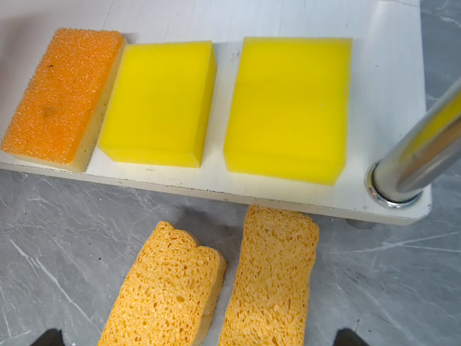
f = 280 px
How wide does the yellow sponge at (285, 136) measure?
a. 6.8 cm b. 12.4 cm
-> a. 6.8 cm
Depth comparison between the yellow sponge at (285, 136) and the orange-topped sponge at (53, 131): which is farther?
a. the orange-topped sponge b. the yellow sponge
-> a. the orange-topped sponge
